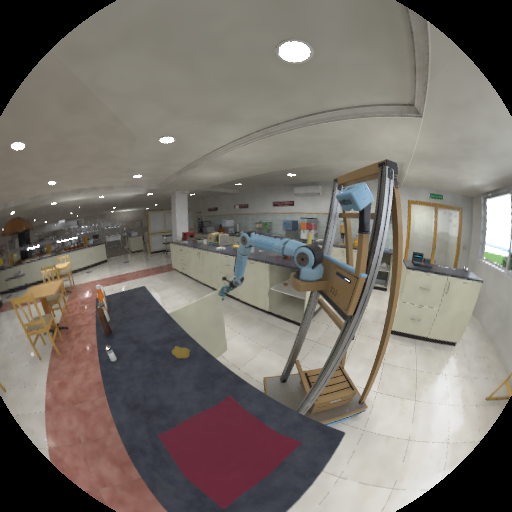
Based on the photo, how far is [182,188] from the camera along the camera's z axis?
457.3 cm

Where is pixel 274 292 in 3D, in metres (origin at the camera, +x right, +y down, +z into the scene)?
(0.281, 0.554, 2.616)

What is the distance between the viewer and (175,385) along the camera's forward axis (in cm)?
49.6

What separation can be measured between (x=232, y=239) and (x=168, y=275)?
2550mm

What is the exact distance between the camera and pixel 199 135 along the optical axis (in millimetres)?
1724

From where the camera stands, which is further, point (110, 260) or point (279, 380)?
point (110, 260)

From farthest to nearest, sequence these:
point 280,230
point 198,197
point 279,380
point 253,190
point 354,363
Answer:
point 198,197
point 253,190
point 280,230
point 354,363
point 279,380

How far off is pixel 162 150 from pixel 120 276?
4.139 m

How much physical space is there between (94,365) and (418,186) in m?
6.422

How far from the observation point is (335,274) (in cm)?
73.3

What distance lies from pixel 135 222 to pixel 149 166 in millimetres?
10955

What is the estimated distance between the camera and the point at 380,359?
2.292 ft

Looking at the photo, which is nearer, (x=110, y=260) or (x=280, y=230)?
(x=280, y=230)

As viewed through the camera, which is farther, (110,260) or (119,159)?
(110,260)

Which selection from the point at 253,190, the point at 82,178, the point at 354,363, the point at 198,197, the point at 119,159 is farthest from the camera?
the point at 198,197

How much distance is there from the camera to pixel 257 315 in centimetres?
263.1

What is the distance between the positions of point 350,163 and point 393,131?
1.631 meters

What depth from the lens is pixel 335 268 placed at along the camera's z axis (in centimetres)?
74.1

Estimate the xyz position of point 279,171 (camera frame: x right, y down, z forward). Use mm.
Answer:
(529, -1901, 3617)

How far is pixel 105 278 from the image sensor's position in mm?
3925

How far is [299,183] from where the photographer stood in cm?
480.4

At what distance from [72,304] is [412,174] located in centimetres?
723.7

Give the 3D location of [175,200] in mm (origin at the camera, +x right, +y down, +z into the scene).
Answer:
(-2510, -1730, 4897)
